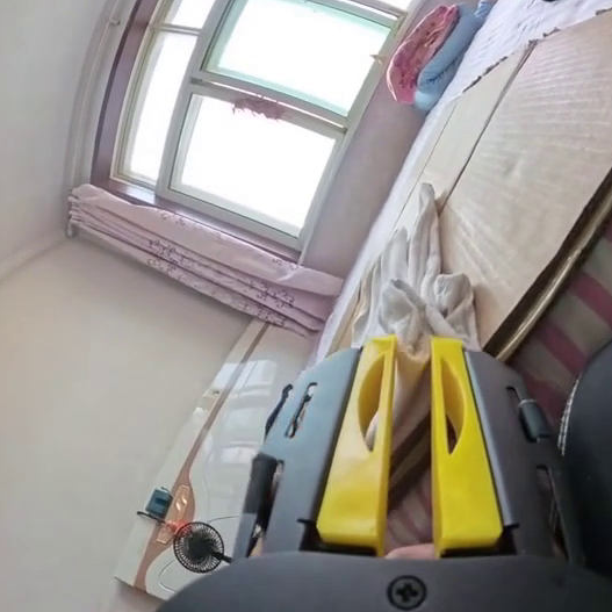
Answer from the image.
### Can you see whether the spot at pixel (314, 192) or the spot at pixel (440, 72) is farther from the camera?
The spot at pixel (314, 192)

### Say whether the spot at pixel (242, 273) is located less than 3 meters from the camera that shot this.
Nope

### For the log: distance between the spot at pixel (198, 470) and the spot at pixel (214, 410)? Roughly is fine.
Roughly 0.8 meters

### Could you estimate how much farther the spot at pixel (339, 166) is from the camera than the spot at pixel (198, 470)? Roughly is fine.
Roughly 1.1 meters

### Hey, which is nearer the camera, the spot at pixel (238, 258) or the spot at pixel (214, 410)?
The spot at pixel (214, 410)

### Could you tell me how far apart the spot at pixel (339, 166) and the spot at pixel (440, 72) really are? Roughly is fine.
Roughly 1.7 meters

### distance the spot at pixel (314, 192) and the spot at pixel (242, 273)
Roughly is fine.
Roughly 1.5 meters

